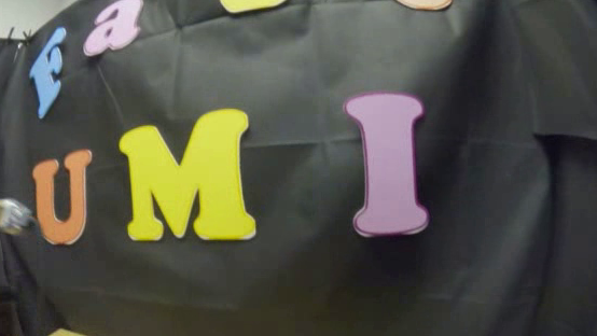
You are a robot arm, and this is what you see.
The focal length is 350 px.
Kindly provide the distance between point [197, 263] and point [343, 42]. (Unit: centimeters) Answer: 65.9 centimeters
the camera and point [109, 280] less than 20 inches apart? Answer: No.
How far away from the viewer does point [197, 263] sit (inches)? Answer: Roughly 30.1 inches from the viewpoint.
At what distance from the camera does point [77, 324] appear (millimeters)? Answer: It's 843 millimeters away.
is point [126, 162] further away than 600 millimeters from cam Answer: Yes.
